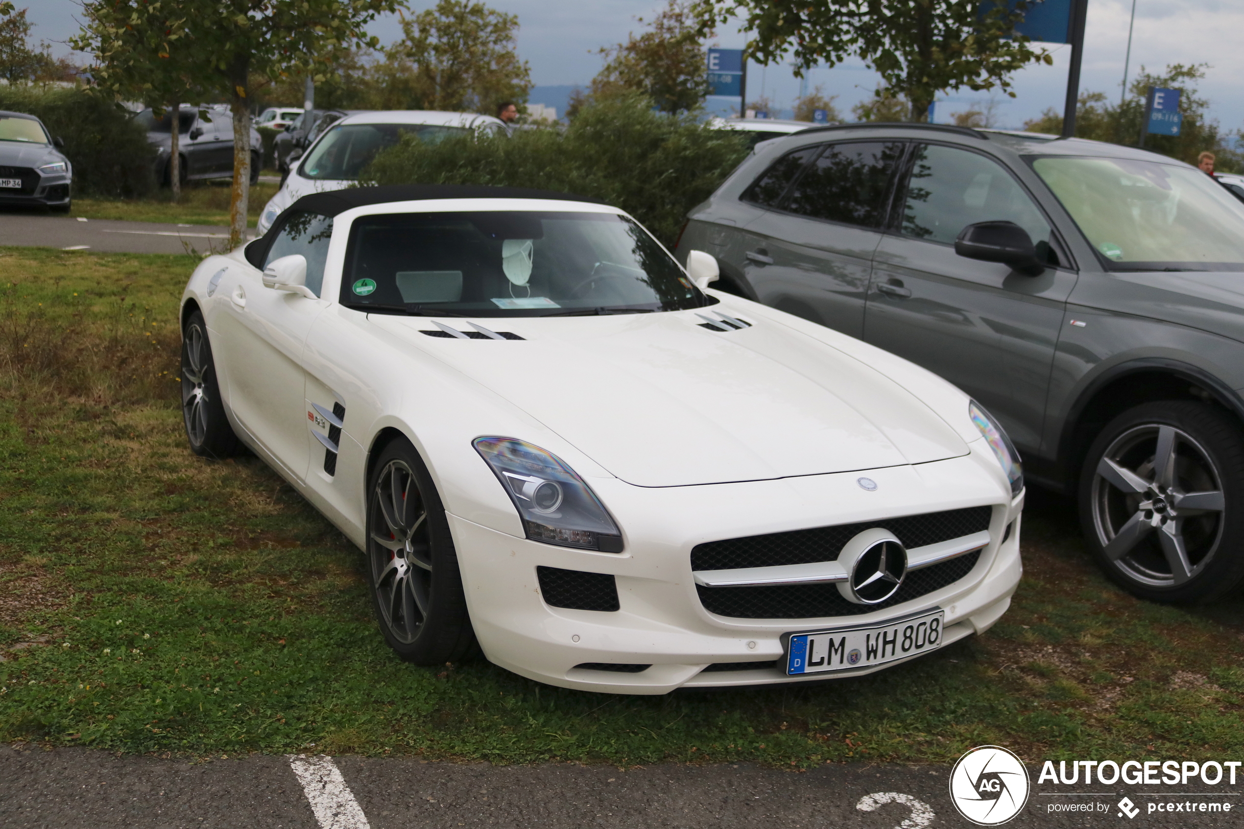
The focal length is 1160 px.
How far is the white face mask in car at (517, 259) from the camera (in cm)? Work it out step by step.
Endpoints: (518, 239), (515, 285)
Actual span: about 18.3 cm
Apparent span = sqrt((518 - 515)^2 + (285 - 239)^2) = 46 px
Depth = focal length * actual span / apparent span = 1160 * 18.3 / 46 = 461.5 cm
